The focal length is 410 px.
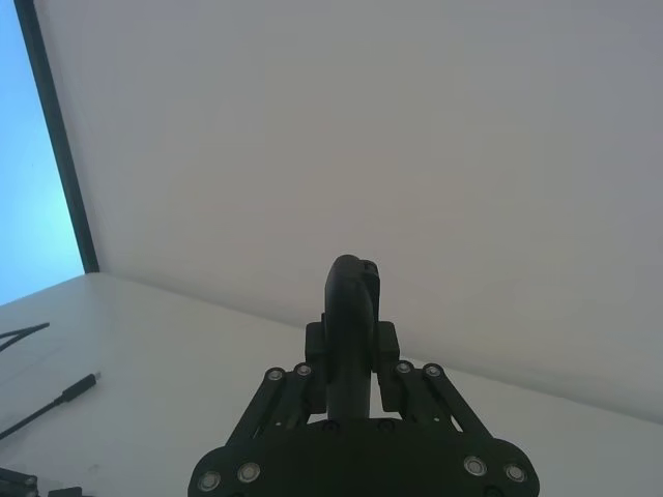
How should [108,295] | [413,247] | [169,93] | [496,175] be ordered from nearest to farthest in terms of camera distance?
[496,175]
[413,247]
[169,93]
[108,295]

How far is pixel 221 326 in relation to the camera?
53.0 cm

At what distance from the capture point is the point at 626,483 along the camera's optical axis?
0.316m

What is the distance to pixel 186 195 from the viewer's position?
575 mm

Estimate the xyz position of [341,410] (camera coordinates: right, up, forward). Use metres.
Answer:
(0.003, -0.062, 0.156)

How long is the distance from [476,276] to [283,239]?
240 mm

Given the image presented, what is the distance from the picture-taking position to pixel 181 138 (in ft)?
1.774

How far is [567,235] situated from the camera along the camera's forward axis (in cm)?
37.8

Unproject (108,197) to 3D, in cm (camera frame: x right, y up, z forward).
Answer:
(-36.3, 8.3, 65.1)

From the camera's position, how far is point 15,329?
521mm

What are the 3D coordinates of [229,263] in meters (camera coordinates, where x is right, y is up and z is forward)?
(-0.149, -0.022, 0.585)

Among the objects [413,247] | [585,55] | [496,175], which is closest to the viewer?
[585,55]

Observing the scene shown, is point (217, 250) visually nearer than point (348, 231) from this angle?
No

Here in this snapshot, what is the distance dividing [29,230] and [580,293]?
93.7 centimetres

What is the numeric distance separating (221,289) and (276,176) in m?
0.213

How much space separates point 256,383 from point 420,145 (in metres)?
0.297

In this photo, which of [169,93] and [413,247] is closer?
[413,247]

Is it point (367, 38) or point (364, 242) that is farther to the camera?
point (364, 242)

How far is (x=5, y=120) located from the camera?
71.0 cm

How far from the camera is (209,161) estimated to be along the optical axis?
534mm

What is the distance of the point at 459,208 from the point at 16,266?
2.972ft

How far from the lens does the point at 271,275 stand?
0.558 meters

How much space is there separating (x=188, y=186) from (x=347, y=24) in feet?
1.008
